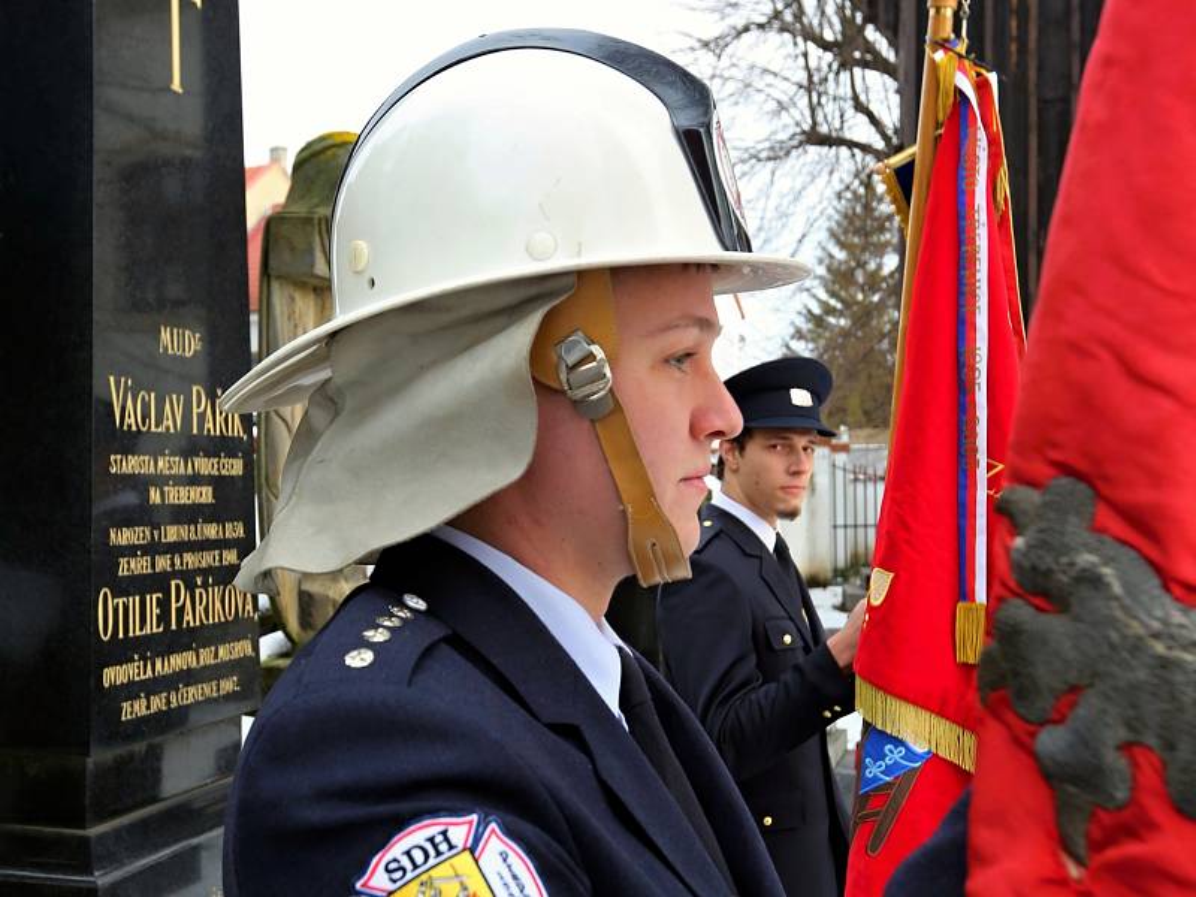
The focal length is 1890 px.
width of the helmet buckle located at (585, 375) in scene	3.0 centimeters.
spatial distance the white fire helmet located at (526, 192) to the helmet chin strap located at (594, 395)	13.2 centimeters.
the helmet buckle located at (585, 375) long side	5.2 centimeters.
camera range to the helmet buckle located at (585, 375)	109.9 centimeters.
